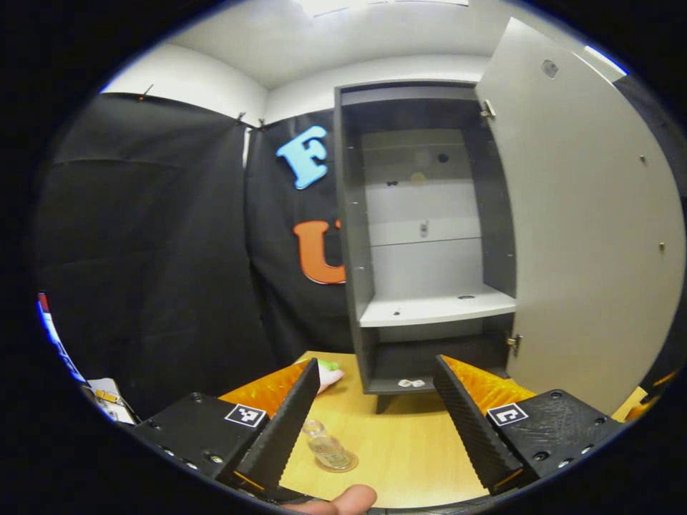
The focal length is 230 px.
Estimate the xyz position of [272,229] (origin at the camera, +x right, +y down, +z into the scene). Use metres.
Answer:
(-0.318, -0.140, 0.977)

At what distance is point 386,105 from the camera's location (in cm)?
43.8

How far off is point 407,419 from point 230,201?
44.09 inches

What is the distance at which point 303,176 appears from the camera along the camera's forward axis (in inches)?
37.70

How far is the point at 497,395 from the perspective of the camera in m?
0.072

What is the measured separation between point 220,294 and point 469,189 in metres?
1.029

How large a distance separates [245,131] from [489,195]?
1197mm

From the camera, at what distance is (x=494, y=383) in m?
0.082

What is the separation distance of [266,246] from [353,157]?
2.032 ft

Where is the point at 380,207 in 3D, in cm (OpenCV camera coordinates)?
(10.7, -17.0, 66.4)

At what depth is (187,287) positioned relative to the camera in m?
0.759

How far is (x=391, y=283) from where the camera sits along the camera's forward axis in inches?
25.87

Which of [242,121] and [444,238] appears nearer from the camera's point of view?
[444,238]

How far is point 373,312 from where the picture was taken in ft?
1.541

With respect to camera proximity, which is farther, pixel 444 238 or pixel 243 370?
pixel 243 370

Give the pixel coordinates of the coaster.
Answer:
[353, 460]

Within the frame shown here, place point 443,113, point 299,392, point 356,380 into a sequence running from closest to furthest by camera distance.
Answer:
point 299,392 < point 443,113 < point 356,380

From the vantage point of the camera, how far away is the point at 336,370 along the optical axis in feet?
2.021
